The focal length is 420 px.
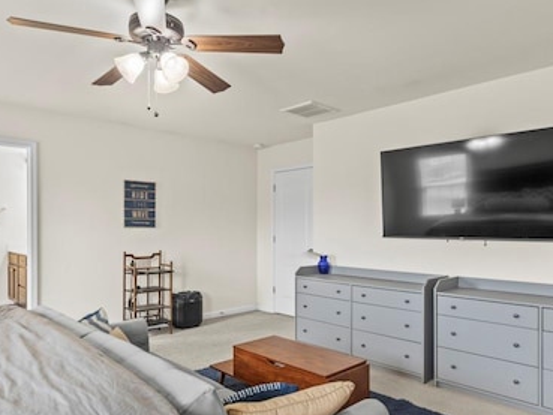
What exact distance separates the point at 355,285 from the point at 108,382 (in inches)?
121

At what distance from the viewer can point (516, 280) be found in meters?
3.52

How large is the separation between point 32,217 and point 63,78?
63.8 inches

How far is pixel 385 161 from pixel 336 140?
818mm

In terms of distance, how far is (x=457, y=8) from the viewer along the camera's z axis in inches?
101

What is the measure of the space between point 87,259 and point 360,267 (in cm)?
307

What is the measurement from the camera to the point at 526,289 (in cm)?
346

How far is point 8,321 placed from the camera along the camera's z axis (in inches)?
84.4

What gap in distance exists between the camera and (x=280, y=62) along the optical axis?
3260 millimetres

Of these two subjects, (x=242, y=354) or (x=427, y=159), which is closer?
(x=242, y=354)

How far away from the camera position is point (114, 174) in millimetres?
4930

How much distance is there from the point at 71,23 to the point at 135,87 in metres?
1.20

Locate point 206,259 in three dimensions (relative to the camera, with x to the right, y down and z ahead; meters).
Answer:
(-1.00, 0.75, 5.80)

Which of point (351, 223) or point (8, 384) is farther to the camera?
point (351, 223)

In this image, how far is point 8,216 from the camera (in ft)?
22.2

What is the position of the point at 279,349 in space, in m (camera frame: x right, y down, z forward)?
(0.02, 1.05, 3.02)

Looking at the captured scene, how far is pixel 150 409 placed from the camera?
1.14m

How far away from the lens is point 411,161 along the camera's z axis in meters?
4.07

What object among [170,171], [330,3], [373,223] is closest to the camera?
[330,3]

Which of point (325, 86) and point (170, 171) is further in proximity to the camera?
point (170, 171)

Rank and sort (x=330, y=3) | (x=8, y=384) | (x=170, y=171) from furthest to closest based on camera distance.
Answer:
(x=170, y=171) → (x=330, y=3) → (x=8, y=384)

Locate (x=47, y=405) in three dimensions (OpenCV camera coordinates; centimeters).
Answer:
(-65, 56, 112)

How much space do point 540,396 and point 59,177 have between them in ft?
15.6
